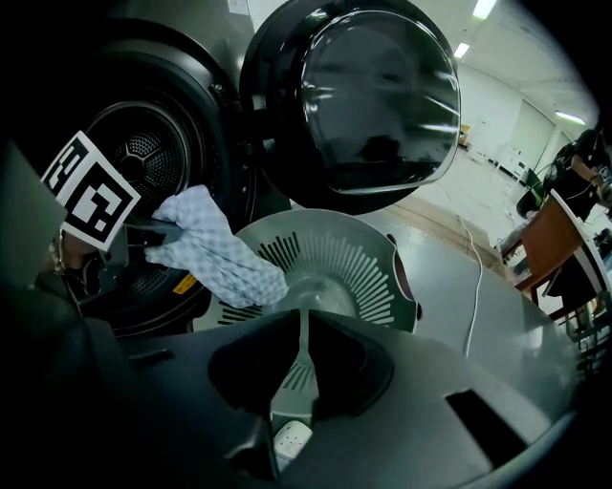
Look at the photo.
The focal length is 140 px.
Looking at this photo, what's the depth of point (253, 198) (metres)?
The distance from the camera to point (253, 198) is 0.277 metres.

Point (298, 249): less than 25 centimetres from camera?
No.

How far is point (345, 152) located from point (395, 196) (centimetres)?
The vector from point (345, 152) to point (395, 196) has a length of 25.0 centimetres.

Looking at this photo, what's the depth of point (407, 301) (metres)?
The distance from the camera to point (407, 301) is 0.180 metres.

